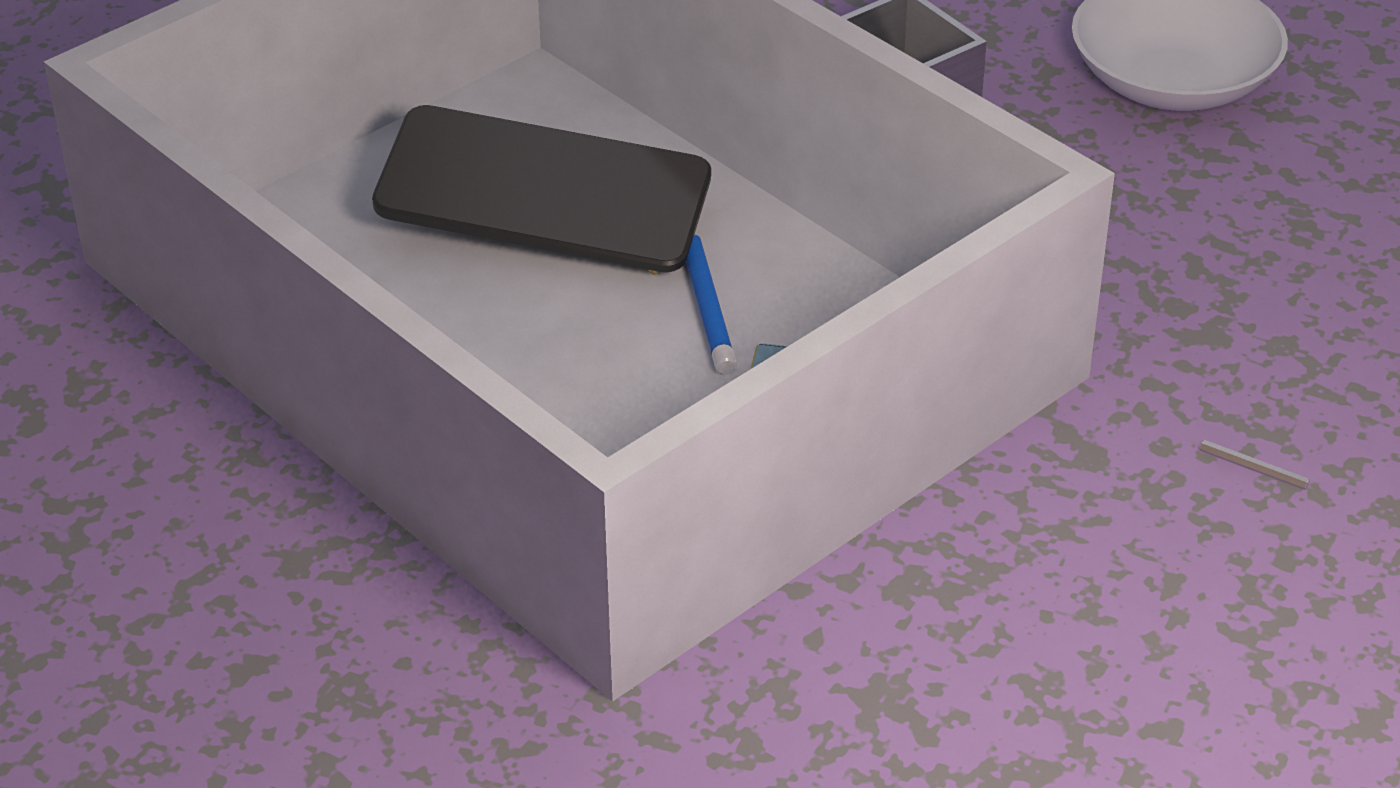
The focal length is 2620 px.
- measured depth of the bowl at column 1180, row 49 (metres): 1.44
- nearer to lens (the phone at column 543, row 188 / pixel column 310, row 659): pixel column 310, row 659
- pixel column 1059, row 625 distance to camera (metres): 1.12
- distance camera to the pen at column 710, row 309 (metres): 1.26
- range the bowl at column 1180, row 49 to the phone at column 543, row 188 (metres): 0.38
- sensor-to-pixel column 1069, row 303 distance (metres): 1.19
